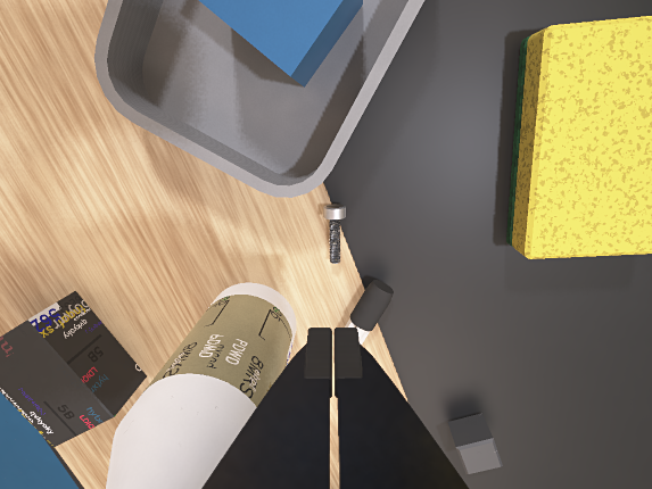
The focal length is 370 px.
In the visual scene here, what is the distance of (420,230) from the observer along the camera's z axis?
19.5 centimetres

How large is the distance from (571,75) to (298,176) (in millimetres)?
123

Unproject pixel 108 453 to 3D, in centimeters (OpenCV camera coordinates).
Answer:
(-15.0, 14.4, 25.7)

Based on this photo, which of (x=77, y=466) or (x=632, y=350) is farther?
(x=77, y=466)

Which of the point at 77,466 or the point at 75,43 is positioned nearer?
the point at 75,43

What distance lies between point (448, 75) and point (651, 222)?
0.364 feet

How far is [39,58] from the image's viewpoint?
0.582 ft

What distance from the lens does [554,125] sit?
152 mm

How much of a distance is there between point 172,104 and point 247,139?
0.040 m

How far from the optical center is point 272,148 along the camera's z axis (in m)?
0.181

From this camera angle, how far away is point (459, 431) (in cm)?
22.2

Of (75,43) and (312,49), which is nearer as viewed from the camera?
(312,49)

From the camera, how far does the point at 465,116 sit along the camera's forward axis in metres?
0.176

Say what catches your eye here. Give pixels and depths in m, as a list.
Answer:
- tray [236,85]: 0.173 m
- bolt [335,230]: 0.187 m
- block [286,8]: 0.124 m
- box [62,370]: 0.192 m
- sponge [600,138]: 0.153 m
- plug [370,308]: 0.194 m

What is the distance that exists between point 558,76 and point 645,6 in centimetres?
5.8

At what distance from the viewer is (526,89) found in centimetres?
16.1

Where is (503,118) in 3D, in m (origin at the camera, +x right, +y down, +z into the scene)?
(0.085, -0.061, 0.175)

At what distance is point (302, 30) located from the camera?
0.126 metres
